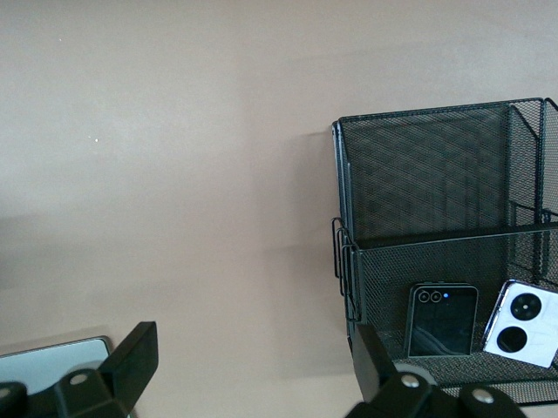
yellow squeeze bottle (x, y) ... Not in frame
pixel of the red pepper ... Not found
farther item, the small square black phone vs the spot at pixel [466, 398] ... The small square black phone
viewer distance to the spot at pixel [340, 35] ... 444mm
